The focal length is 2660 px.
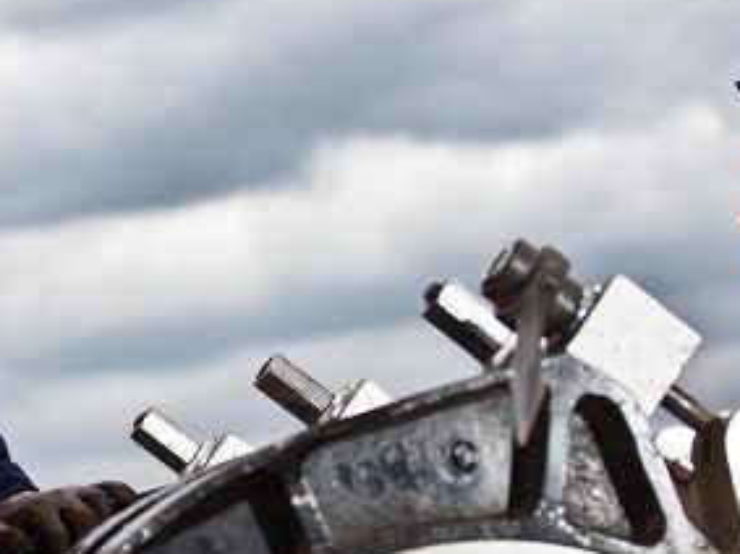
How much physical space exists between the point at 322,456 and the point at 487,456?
0.23 m

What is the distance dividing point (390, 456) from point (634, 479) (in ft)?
1.10

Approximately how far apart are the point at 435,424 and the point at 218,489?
0.30 metres

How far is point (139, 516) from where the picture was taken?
3.47 m

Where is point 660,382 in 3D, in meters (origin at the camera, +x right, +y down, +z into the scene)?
(0.39, 0.14, 3.58)

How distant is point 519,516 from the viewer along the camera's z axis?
3.52 meters

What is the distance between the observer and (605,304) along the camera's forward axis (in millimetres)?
3554

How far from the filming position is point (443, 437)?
352cm

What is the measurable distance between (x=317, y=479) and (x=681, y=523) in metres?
0.49

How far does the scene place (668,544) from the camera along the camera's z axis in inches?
140

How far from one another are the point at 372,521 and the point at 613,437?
1.15 feet

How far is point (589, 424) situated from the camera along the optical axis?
358cm

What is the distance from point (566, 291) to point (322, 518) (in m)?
0.43

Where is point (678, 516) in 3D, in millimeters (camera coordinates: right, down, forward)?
(409, 318, 3567)

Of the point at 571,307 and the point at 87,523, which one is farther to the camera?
the point at 87,523

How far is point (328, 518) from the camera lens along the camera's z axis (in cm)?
346

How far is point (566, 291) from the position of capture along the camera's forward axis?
3.49 metres

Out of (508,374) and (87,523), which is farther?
(87,523)

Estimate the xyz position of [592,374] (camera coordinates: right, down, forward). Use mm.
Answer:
(293, 129, 3538)

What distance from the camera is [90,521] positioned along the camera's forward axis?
4689 mm
